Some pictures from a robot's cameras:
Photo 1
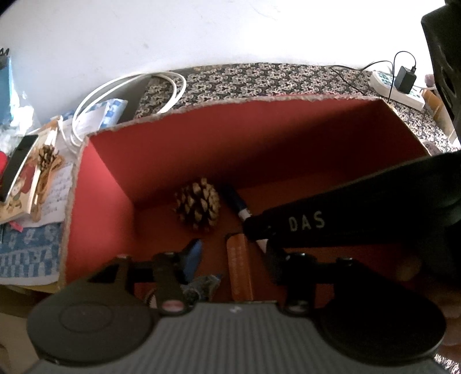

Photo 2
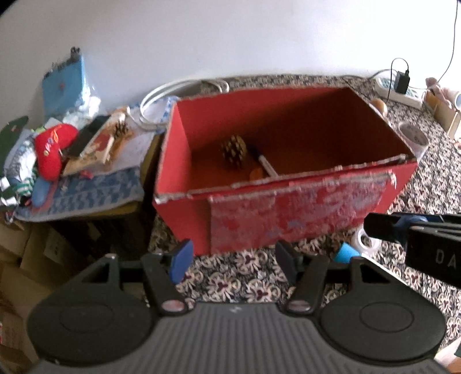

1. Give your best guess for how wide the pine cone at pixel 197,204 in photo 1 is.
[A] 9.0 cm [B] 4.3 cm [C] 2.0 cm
B
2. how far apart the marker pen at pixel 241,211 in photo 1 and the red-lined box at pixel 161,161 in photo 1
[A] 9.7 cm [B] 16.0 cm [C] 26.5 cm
A
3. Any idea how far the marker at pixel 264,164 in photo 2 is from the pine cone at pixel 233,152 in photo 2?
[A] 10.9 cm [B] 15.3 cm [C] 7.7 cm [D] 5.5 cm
D
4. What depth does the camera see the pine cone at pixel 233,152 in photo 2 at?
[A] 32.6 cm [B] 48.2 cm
A
